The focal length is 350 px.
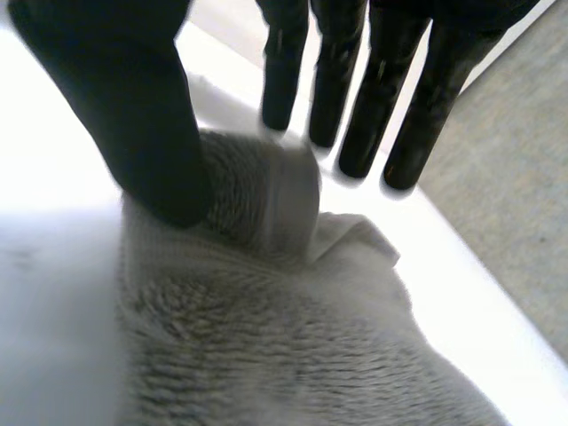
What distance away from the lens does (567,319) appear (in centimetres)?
52.1

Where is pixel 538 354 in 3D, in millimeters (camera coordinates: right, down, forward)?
(338, 190, 454)

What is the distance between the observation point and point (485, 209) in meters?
0.666

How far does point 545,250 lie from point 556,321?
11.2cm

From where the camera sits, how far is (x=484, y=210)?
2.189 ft

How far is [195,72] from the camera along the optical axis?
59.0 centimetres

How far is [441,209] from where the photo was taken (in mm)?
735

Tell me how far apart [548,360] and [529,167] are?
33.8 cm

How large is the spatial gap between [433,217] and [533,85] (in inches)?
12.80

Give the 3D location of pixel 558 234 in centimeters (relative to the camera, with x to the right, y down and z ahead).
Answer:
(45.1, 4.0, 56.2)

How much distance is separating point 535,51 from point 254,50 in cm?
57.3

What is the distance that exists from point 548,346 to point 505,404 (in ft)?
0.999

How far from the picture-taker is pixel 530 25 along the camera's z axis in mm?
715

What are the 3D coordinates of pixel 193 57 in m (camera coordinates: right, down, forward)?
(-0.158, -0.275, 0.627)

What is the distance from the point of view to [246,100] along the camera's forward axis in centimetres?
61.3

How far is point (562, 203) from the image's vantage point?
57.3 centimetres

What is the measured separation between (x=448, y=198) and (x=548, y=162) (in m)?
0.180

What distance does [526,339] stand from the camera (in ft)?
1.553
